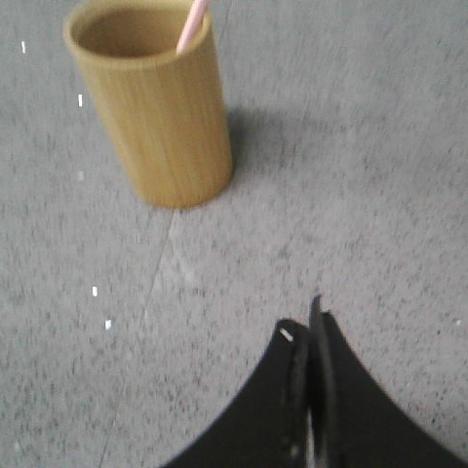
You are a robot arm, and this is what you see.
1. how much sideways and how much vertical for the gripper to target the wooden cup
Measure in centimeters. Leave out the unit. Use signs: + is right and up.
(-8.4, 4.1)
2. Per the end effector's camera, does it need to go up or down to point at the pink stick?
up
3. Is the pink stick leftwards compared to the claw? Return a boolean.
true
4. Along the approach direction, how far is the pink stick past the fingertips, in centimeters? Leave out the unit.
20.1
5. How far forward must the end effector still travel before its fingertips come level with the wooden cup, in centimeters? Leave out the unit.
18.1
